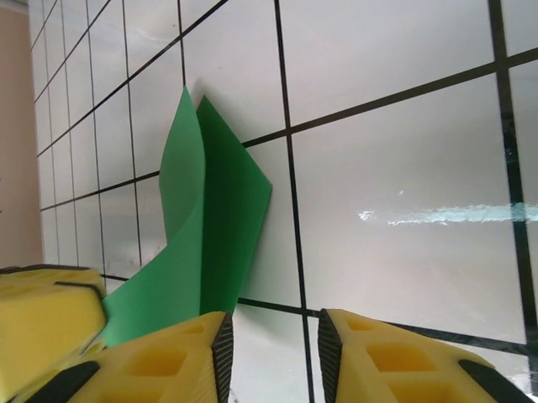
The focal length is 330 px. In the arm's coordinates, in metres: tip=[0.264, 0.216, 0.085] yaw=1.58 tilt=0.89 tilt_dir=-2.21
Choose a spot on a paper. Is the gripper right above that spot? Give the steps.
Paper: at (211, 211)
Going straight down, the gripper lands at: (395, 283)
Offset right in the picture ~ -0.132 m
Offset up in the picture ~ 0.034 m
Picture right, in the arm's axes = (cos(yaw), sin(yaw)) = (cos(1.58), sin(1.58)) = (-0.009, 1.000)
Picture up, in the arm's axes = (-sin(yaw), cos(yaw)) = (-1.000, -0.009)
Move = offset right * picture right + offset up * picture up = -0.132 * (-0.009, 1.000) + 0.034 * (-1.000, -0.009) = (-0.033, -0.132) m
New position = tip + move = (0.264, 0.216) + (-0.033, -0.132) = (0.231, 0.084) m
Distance to move = sqrt((-0.033)**2 + (-0.132)**2) = 0.136 m
Lined up (within 0.02 m)? 0.136 >= 0.02, so no
